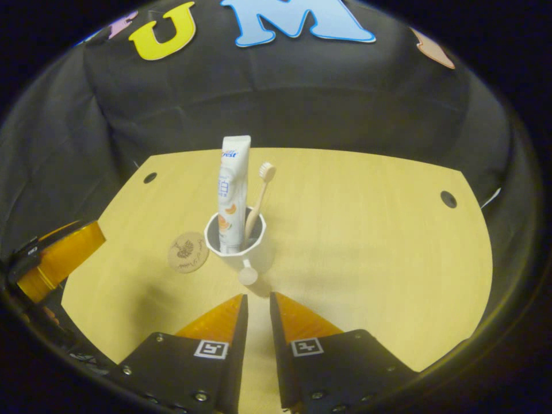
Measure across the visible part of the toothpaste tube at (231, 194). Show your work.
Actual span ≈ 2.9 cm
Endpoints: (218, 194), (246, 194)
Span in pixels = 246 - 218 = 28 px
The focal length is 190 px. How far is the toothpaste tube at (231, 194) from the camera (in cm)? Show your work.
Depth = focal length * actual span / span in pixels = 190 * 2.9 / 28 = 19.7 cm
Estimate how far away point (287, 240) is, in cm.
30.1
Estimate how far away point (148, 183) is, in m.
0.534
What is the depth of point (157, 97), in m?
0.447
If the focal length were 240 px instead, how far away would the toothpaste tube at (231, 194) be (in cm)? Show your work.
Depth = focal length * actual span / span in pixels = 240 * 2.9 / 28 = 24.9 cm
